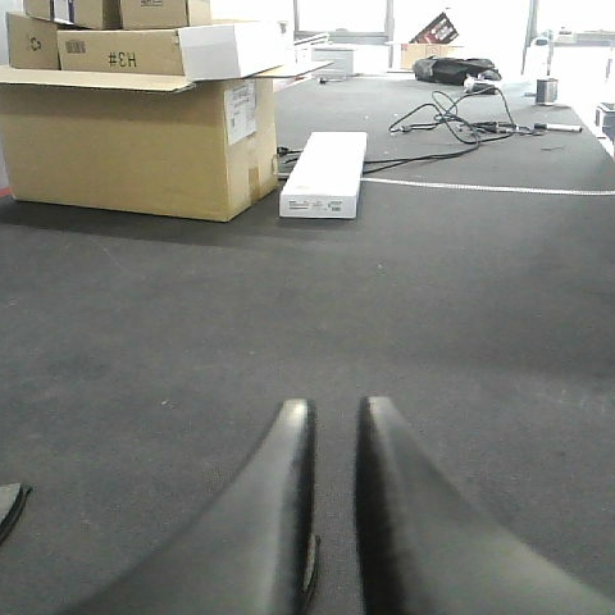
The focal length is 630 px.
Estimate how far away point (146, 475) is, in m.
0.53
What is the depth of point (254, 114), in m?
1.18
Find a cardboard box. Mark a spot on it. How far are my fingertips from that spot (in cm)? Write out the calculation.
Where the fingertips would meet: at (336, 444), depth ≈ 12.0 cm
Cardboard box: at (223, 50), depth ≈ 95.3 cm
Ahead = object depth − fingertip depth = 95.3 − 12.0 = 83.3 cm
Right of the fingertips ≈ -16.8 cm
Down from the fingertips ≈ -38.2 cm
Straight-line distance = √(ahead² + right² + down²) = √(83.3² + (-16.8)² + (-38.2)²) = 93.2 cm
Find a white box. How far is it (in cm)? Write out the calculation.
Position in the image: (323, 185)
Opposite edges: (292, 174), (361, 175)
Apparent size = √((361 − 292)² + (175 − 174)²) = 69 px
True size ≈ 13.6 cm
Depth = focal length × true size / apparent size = 630 × 13.6 / 69 = 124.2 cm
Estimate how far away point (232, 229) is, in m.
1.10
